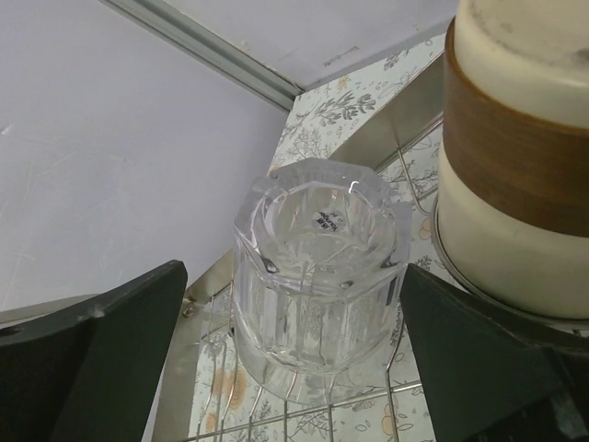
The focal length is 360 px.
- Which object has the greater depth, pixel (202, 202) or pixel (571, 336)?
- Pixel (202, 202).
- Estimate how far from the lens pixel (110, 15) is. (in centimetres) No need to be exact.
- About 41 centimetres.
- what is distance of pixel (405, 135) to the camera
(in centimetres) No need to be exact.
- About 20 centimetres.
- Which of these two is further from the camera: pixel (507, 384), pixel (419, 366)?
- Pixel (419, 366).
